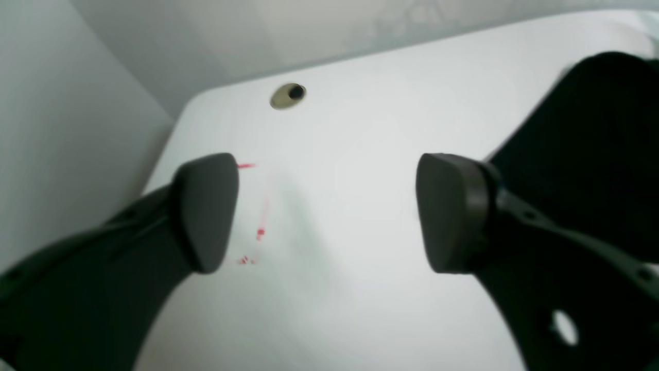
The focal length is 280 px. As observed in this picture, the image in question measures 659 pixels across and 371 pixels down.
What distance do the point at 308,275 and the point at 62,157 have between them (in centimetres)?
53.8

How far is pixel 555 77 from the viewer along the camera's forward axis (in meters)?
0.36

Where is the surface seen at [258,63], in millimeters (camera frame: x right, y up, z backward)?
(-168, 273, -611)

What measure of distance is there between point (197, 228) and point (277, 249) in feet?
0.82

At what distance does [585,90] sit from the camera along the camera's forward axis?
332mm

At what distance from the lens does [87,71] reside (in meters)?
0.56

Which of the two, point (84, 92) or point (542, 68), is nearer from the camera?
point (542, 68)

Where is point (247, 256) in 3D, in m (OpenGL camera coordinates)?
(-0.103, -0.080, -0.330)

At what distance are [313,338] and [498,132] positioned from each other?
0.31m

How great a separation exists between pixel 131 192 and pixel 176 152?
23.2 cm

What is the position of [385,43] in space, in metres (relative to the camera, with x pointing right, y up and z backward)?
(0.101, 0.291, -0.560)

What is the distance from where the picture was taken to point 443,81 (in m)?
0.41

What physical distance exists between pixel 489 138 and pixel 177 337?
414mm

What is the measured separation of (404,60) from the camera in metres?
0.47

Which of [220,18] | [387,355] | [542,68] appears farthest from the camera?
[220,18]

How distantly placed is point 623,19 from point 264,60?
23.89 inches

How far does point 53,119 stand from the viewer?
0.50 m

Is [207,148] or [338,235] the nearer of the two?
[338,235]

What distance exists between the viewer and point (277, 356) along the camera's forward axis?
0.26 metres

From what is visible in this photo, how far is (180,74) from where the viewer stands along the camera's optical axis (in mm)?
650

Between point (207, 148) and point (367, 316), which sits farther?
point (207, 148)

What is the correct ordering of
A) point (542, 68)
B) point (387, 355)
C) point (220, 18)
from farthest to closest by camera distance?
1. point (220, 18)
2. point (542, 68)
3. point (387, 355)

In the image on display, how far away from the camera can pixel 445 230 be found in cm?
8.3
